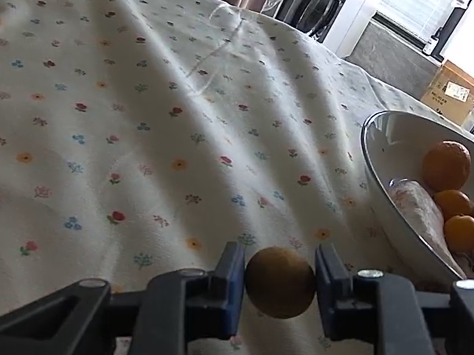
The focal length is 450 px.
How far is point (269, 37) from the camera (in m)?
0.460
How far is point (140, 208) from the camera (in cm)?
19.4
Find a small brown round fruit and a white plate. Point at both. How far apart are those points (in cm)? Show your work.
Small brown round fruit: pixel (279, 279), depth ≈ 13.0 cm
White plate: pixel (397, 139), depth ≈ 32.5 cm
Gap in the image plane ≈ 9.7 cm
Depth gap = 32.5 − 13.0 = 19.5 cm
Straight-line distance = √(gap in the image plane² + depth gap²) = √(9.7² + 19.5²) = 21.8 cm
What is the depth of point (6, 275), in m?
0.136
